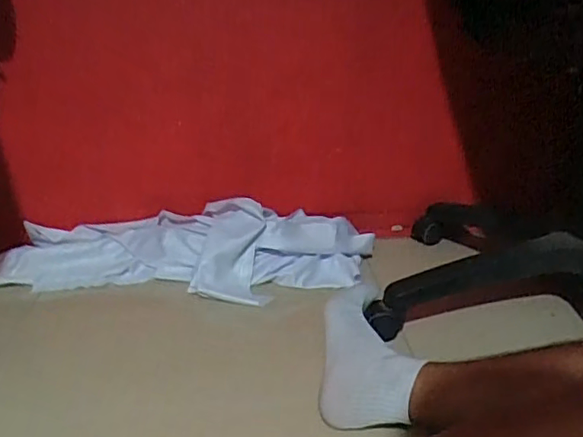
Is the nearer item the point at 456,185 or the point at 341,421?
the point at 341,421

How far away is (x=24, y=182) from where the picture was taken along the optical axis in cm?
122.6

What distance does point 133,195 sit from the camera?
3.958ft

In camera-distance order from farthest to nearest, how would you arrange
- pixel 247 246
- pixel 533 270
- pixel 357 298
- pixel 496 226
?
pixel 496 226 > pixel 247 246 > pixel 533 270 > pixel 357 298

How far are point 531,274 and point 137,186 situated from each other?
78.0 cm

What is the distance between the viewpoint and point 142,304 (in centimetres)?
93.6

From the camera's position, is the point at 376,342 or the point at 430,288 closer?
the point at 376,342

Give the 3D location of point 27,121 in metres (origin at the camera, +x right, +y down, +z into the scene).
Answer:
(-0.496, -0.182, 1.065)

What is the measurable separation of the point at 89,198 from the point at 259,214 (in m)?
0.468

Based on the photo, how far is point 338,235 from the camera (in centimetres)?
105.6

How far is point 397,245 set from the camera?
1.178 metres

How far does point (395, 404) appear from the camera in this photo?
65.4 centimetres

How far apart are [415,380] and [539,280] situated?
36.8cm

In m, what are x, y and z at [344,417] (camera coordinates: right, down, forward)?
(0.064, 0.237, 0.662)

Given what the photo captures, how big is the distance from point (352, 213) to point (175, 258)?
430 mm

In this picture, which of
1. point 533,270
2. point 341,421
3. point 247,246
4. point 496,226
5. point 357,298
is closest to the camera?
point 341,421

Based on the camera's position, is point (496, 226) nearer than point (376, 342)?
No

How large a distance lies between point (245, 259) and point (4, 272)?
0.417m

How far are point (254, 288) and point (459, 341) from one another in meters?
0.363

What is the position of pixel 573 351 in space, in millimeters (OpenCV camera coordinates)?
(302, 143, 590)

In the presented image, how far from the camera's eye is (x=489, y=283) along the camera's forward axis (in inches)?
34.73

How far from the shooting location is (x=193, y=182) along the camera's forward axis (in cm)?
114.8

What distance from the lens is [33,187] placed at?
48.91 inches
